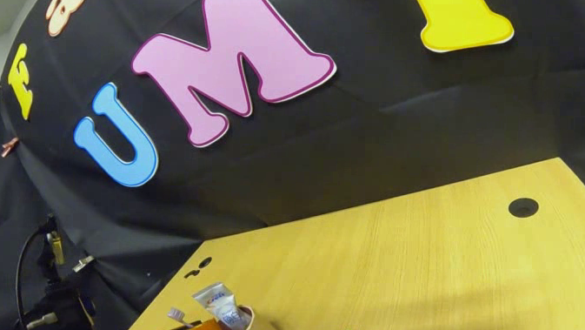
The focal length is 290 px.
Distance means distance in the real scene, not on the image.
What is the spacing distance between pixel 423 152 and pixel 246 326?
0.436 m

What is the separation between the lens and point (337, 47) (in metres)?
0.410

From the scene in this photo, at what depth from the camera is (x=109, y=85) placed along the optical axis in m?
0.563

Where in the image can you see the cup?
[252, 328]

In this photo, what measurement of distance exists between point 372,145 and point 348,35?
0.748ft

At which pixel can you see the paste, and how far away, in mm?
[222, 305], 311 mm

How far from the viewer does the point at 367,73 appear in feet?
1.377

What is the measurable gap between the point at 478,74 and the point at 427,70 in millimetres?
86

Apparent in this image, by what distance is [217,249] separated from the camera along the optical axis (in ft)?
2.735

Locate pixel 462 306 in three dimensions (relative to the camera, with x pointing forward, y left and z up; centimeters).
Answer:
(24.4, -20.3, -17.7)

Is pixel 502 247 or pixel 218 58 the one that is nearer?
pixel 502 247

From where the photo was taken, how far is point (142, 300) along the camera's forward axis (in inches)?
36.95

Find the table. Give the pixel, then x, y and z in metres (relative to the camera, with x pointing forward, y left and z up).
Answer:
(479, 310), at (0.222, -0.216, -0.174)

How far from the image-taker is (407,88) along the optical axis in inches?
16.22

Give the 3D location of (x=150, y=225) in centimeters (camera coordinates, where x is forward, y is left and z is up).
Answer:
(88.1, 50.8, -22.5)

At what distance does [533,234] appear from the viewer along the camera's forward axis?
10.42 inches

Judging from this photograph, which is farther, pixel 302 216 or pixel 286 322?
pixel 302 216

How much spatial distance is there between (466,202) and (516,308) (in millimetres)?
254

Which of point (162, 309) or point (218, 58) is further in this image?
point (162, 309)

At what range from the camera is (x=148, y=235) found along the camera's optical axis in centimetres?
92.9
